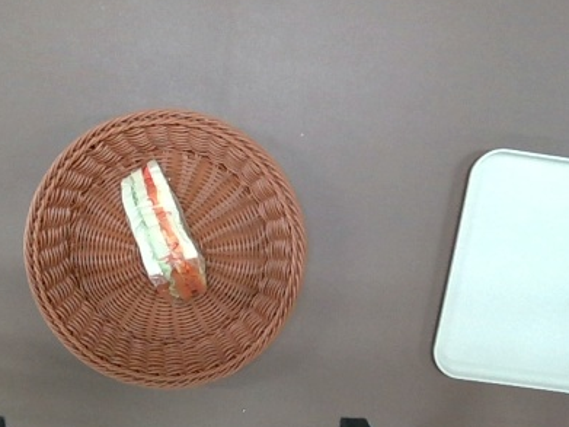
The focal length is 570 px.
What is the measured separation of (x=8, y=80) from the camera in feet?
1.95

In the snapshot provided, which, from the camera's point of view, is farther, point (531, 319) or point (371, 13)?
point (531, 319)

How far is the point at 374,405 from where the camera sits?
2.221 feet

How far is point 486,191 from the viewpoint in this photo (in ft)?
2.16

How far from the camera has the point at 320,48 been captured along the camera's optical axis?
2.055 feet

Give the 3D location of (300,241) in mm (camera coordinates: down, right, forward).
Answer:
(29, 15, 592)

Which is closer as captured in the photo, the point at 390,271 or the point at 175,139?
the point at 175,139

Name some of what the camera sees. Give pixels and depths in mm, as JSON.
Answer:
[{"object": "sandwich", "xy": [162, 229], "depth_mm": 525}]

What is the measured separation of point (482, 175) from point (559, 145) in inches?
3.57

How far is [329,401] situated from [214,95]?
379mm

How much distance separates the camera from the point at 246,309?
0.63 metres

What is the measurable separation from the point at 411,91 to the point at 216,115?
21.4 cm

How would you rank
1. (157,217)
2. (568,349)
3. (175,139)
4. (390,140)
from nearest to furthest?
(157,217) → (175,139) → (390,140) → (568,349)

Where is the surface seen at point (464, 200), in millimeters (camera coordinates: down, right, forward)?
(-14, 199, 659)

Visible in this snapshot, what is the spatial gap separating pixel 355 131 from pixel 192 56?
7.72 inches

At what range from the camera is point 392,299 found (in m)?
0.67

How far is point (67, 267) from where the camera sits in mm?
600

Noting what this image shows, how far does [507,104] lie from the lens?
0.65 metres
